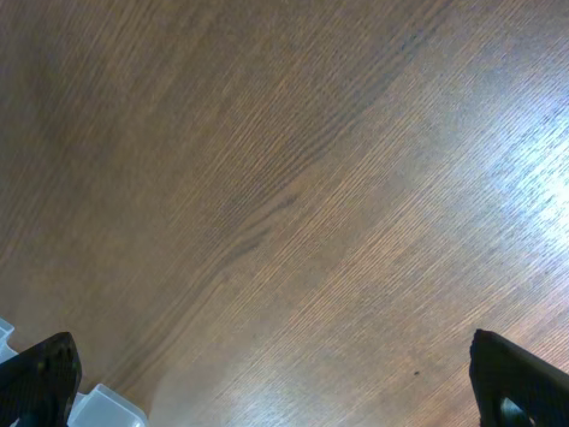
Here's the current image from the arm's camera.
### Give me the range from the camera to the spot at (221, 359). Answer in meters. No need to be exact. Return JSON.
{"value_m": 0.38}

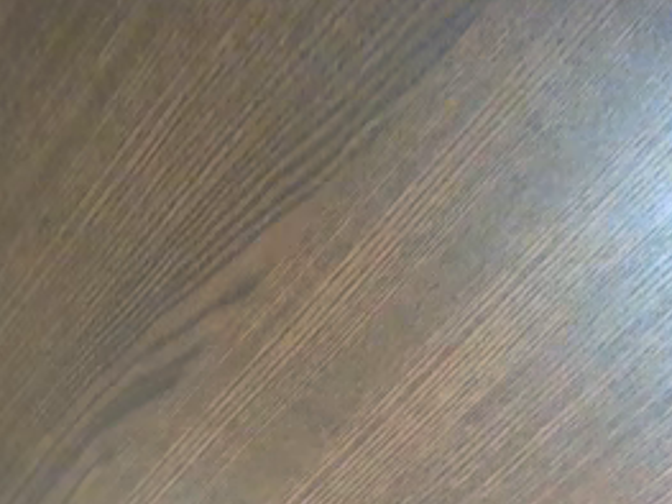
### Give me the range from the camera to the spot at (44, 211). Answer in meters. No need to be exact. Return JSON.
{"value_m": 0.31}

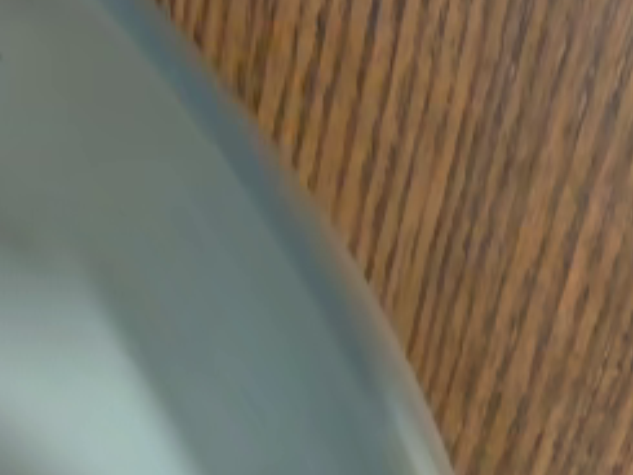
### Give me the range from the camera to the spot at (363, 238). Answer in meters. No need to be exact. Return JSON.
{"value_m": 0.10}

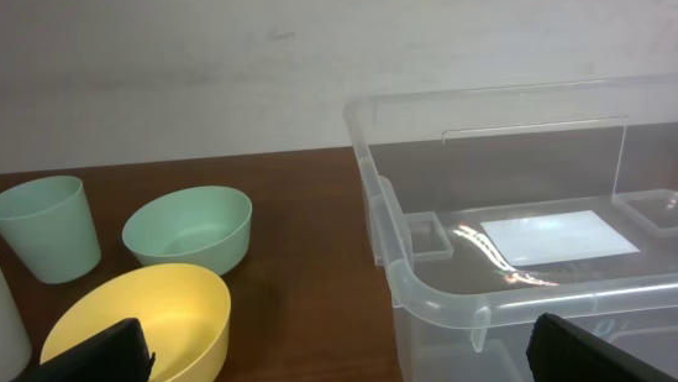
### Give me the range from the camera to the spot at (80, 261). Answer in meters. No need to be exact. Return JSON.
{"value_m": 0.38}

